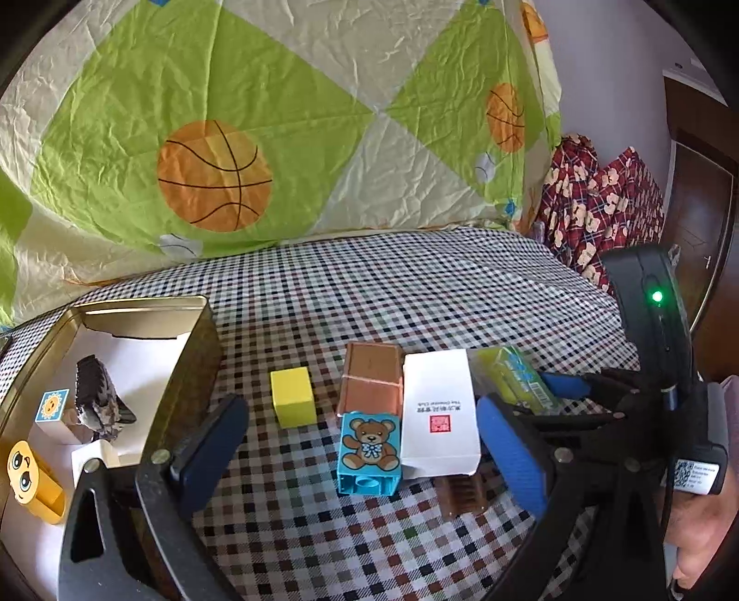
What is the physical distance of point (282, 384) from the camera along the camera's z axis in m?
0.17

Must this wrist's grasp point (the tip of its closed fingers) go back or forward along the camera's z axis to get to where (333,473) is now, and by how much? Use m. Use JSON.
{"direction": "forward", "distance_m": 0.019}

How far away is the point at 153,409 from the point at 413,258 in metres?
0.37

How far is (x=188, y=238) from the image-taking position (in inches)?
13.03

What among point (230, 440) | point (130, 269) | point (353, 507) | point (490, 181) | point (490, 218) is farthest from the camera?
point (490, 218)

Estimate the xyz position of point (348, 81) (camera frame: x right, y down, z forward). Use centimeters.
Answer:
(-1.8, -32.9, 29.4)

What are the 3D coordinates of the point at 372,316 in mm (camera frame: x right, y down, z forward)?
(11, 1, 284)

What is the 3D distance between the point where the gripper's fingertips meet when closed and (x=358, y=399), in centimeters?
5.0

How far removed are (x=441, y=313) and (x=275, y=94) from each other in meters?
0.34

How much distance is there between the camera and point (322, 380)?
21.2 cm

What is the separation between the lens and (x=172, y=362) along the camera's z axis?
8.04 inches

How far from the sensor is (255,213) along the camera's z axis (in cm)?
34.9

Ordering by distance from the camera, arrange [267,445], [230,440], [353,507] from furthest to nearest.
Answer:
[267,445] → [353,507] → [230,440]

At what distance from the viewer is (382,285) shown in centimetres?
33.7

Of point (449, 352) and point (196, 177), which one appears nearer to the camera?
point (449, 352)

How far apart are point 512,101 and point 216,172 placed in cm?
57.3

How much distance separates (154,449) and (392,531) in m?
0.13

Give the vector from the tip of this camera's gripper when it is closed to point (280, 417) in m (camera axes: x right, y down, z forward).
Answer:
(-0.050, 0.028, 0.034)

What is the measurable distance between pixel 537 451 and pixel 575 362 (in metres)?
0.24

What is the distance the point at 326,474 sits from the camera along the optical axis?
0.15 meters

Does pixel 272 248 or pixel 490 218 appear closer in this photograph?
pixel 272 248

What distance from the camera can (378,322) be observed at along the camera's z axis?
10.87 inches

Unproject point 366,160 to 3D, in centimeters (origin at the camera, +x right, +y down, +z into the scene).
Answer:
(0.9, -23.3, 37.7)

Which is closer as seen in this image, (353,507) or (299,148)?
(353,507)

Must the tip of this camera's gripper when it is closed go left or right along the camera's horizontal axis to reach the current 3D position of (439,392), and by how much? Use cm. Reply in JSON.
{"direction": "right", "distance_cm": 4.4}

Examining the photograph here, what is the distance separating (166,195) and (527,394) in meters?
0.44

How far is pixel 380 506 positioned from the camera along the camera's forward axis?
13.2 centimetres
